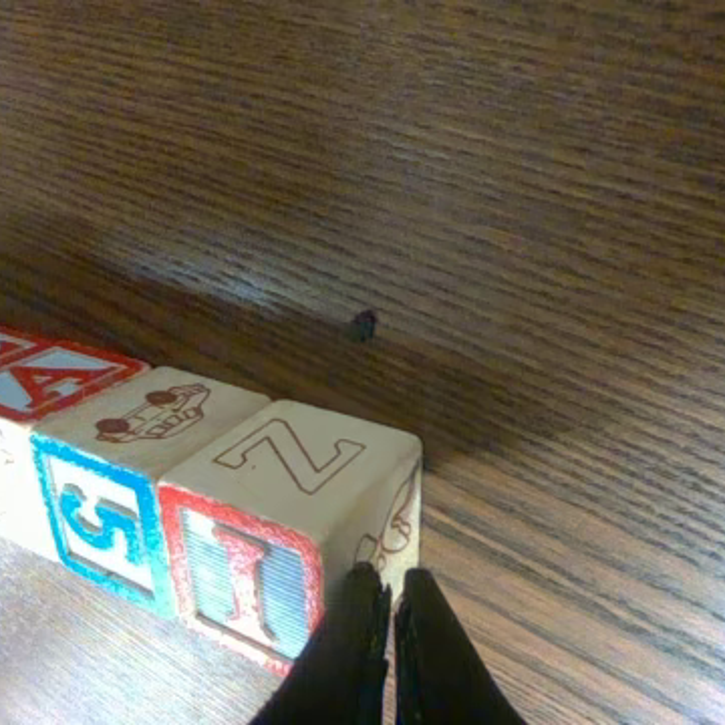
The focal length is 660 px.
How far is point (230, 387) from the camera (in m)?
0.12
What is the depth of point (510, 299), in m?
0.09
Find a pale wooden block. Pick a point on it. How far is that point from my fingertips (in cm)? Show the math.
Where the fingertips would meet: at (385, 600), depth ≈ 9.5 cm
Pale wooden block: at (121, 436), depth ≈ 10.6 cm
Forward = object depth − fingertip depth = 10.6 − 9.5 = 1.1 cm
Right of the fingertips ≈ -4.3 cm
Down from the fingertips ≈ -2.3 cm
Distance = √(forward² + right² + down²) = √(1.1² + (-4.3)² + (-2.3)²) = 5.0 cm
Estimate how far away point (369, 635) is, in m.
0.07
